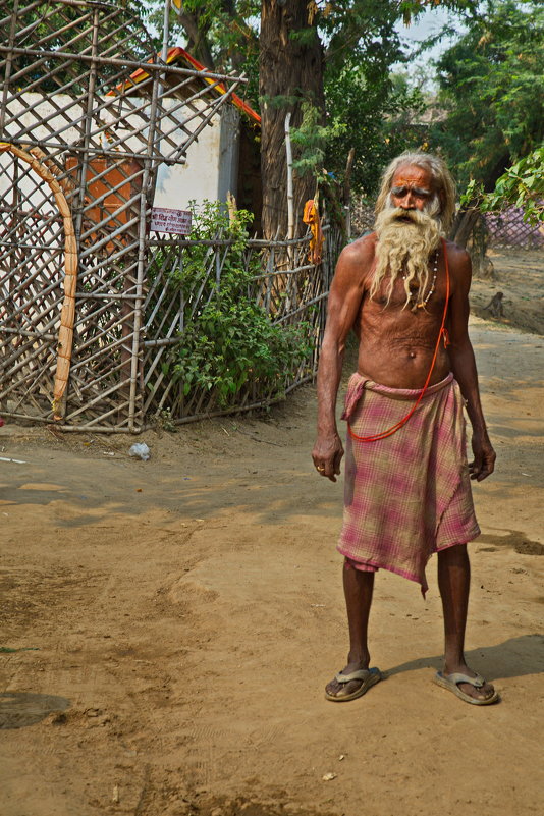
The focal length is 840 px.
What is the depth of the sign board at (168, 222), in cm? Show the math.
Opposite edges: (150, 219), (191, 224)
True span: about 32.5 cm
Span in the image = sqrt((191 - 150)^2 + (224 - 219)^2) = 41 px
Depth = focal length * true span / span in the image = 840 * 32.5 / 41 = 665.9 cm
